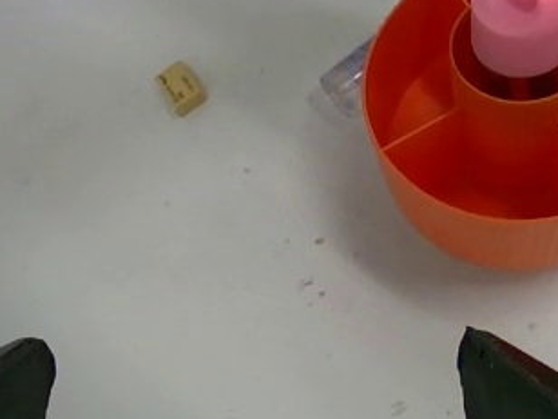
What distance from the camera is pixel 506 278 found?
390mm

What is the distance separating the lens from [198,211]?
1.504 feet

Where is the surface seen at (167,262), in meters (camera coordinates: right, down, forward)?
(-0.070, 0.033, 0.450)

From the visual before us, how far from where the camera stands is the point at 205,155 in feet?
1.553

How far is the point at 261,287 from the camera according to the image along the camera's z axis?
0.426 metres

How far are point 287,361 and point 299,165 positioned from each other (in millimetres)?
123

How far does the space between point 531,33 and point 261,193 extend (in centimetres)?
21.3

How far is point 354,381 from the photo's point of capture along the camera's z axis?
1.278 feet

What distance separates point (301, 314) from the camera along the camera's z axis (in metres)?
0.413

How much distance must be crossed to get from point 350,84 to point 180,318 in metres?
0.178

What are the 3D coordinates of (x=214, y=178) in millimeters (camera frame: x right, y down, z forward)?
(-41, -19, 465)

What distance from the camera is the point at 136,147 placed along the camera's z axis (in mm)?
490

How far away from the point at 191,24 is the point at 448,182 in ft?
0.774

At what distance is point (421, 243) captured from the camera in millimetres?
411

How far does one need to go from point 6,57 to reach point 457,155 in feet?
1.209

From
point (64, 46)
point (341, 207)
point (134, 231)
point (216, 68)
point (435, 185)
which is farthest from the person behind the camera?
point (64, 46)

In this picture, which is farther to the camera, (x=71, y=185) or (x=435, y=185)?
(x=71, y=185)

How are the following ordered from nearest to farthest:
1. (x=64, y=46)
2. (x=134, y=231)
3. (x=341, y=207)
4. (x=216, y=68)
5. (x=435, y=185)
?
(x=435, y=185), (x=341, y=207), (x=134, y=231), (x=216, y=68), (x=64, y=46)

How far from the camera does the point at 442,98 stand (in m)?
0.415

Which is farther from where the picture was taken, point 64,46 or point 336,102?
point 64,46

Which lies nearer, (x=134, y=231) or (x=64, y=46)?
(x=134, y=231)

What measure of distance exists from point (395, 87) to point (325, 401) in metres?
0.176

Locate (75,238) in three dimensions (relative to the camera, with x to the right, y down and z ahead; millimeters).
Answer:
(-135, 20, 475)
